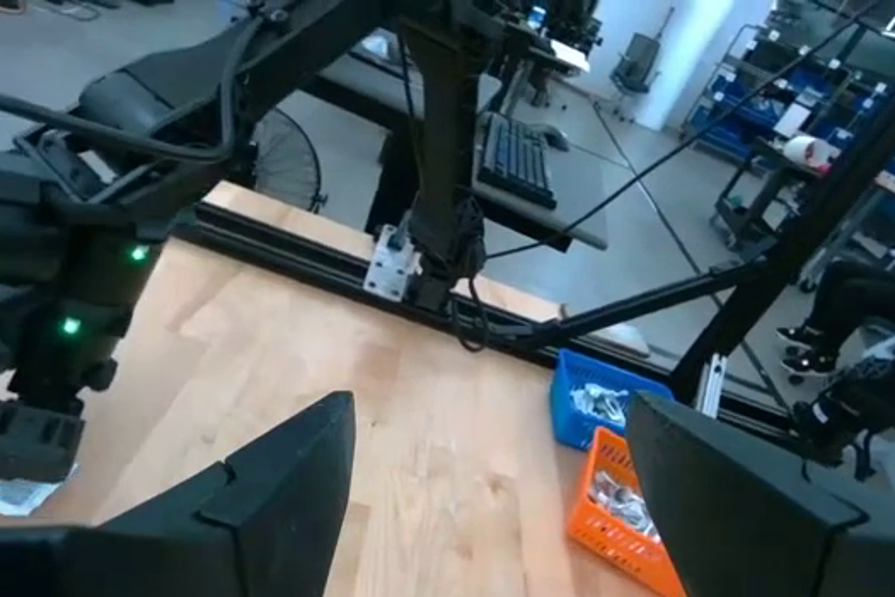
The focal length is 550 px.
How far should the end effector advance along its axis to be level with the small white packet at column 11, row 497?
=> Around 200mm.
Could you tell me how far to the left or right the small white packet at column 11, row 497 is from the fingers?
=> Left by 292mm.
In the camera's picture, would you move the gripper up or down to point at the small white packet at column 11, row 497?
=> Down.
